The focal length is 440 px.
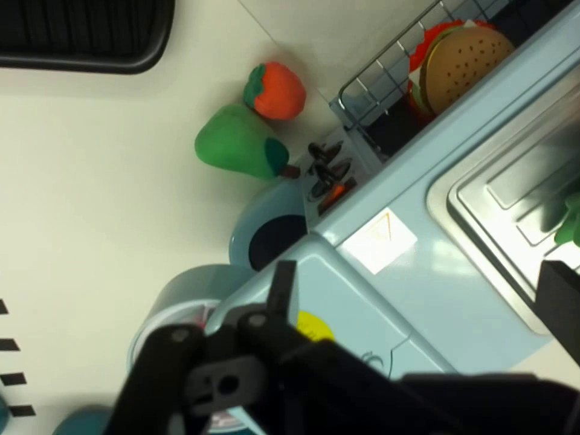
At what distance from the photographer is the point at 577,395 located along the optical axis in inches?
3.14

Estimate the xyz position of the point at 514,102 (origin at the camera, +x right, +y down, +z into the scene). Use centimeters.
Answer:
(12.4, -6.4, 23.6)

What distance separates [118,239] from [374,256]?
31.5cm

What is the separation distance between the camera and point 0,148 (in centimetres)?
44.9

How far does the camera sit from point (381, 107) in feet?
1.291

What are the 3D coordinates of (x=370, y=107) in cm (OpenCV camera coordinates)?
(7.3, -9.9, 39.3)

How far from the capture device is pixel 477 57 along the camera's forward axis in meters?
0.277

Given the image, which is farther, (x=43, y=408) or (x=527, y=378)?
(x=43, y=408)

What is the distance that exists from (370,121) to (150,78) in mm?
205

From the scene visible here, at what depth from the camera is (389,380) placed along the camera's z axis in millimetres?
87

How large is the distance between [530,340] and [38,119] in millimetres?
460

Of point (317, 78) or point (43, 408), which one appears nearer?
point (317, 78)

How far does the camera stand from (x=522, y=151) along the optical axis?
0.832ft

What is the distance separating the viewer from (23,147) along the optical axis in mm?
448

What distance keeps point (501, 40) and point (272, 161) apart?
20.9cm

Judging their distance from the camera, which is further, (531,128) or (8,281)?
(8,281)

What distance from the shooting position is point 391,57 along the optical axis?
1.265 ft
